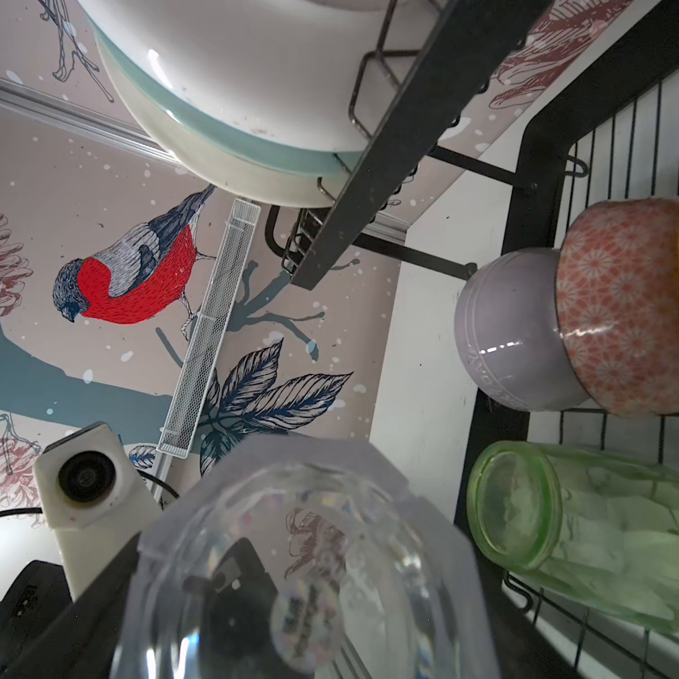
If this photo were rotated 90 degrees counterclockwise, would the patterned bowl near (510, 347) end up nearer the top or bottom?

top

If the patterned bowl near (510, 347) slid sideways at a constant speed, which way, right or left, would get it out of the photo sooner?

right

